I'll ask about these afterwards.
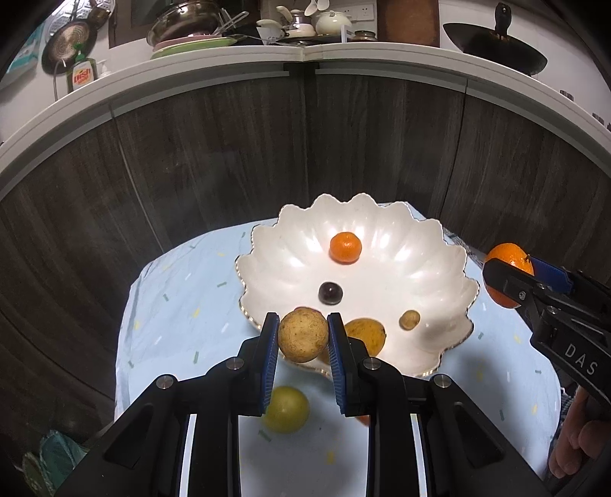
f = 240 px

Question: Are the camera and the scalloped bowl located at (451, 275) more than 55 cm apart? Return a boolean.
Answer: False

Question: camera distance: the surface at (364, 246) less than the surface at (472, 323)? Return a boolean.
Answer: False

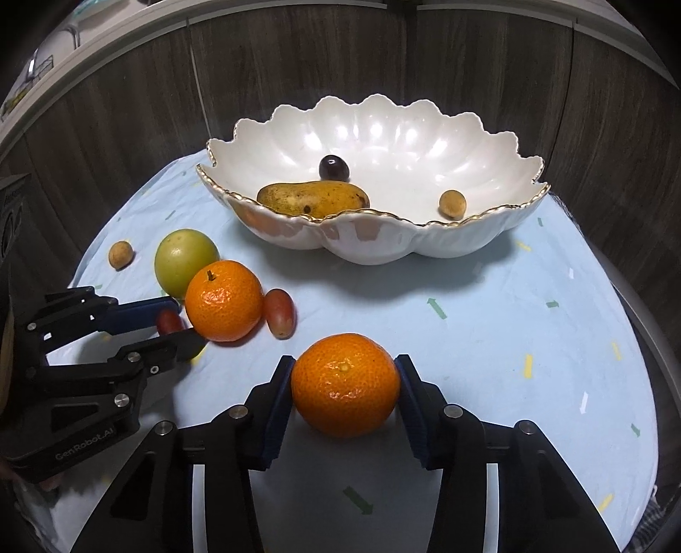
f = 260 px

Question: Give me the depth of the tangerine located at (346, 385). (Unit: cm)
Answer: 8.9 cm

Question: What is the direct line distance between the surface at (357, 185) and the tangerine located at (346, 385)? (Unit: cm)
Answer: 19.3 cm

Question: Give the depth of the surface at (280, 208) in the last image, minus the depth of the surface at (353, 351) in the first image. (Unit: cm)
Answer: 6.3 cm

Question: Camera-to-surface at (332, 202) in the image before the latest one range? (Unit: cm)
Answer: 35.1 cm

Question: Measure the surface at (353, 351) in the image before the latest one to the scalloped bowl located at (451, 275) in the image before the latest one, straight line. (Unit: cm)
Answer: 24.3 cm

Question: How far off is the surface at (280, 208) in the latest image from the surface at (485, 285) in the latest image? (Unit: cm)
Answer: 13.8 cm

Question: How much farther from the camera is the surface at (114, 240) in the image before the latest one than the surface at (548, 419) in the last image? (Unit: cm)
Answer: 22.5 cm

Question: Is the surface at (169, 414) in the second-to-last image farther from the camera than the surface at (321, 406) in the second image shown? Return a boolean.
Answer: False

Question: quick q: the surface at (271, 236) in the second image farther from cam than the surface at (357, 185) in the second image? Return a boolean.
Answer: False

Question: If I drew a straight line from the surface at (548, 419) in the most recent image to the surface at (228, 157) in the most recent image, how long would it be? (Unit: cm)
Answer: 29.2 cm

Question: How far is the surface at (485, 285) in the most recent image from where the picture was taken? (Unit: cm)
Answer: 15.6 cm

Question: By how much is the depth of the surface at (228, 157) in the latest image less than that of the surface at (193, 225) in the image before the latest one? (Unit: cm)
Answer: 26.2 cm

